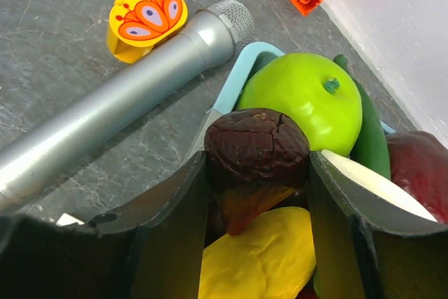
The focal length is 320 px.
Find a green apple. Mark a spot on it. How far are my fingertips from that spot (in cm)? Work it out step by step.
Where the fingertips would meet: pixel (259, 157), depth ≈ 15.0 cm
Green apple: pixel (300, 86), depth ≈ 17.9 cm
Ahead = object depth - fingertip depth = 17.9 - 15.0 = 2.9 cm
Right of the fingertips ≈ 2.3 cm
Down from the fingertips ≈ -3.6 cm
Distance = √(ahead² + right² + down²) = √(2.9² + 2.3² + (-3.6)²) = 5.2 cm
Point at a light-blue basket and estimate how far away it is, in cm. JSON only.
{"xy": [258, 54], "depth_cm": 21.6}
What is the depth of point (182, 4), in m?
0.257
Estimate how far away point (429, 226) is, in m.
0.066
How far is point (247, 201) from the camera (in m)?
0.136
